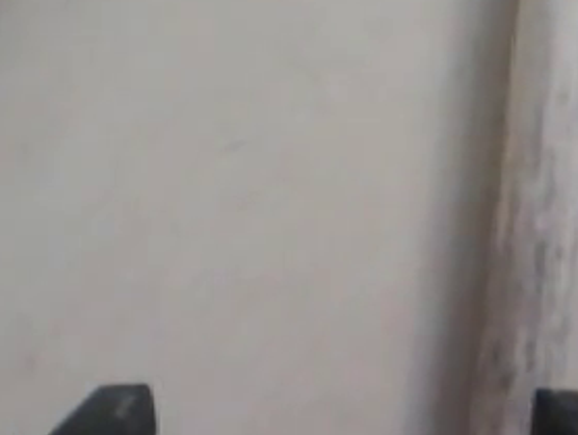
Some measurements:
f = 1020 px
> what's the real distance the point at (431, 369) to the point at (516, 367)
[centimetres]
1.5
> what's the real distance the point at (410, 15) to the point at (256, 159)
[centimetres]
3.3
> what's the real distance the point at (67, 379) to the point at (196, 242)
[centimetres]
2.9
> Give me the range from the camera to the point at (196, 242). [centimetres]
16.2
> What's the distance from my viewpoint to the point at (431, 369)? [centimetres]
16.5
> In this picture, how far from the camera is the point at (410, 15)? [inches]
6.3
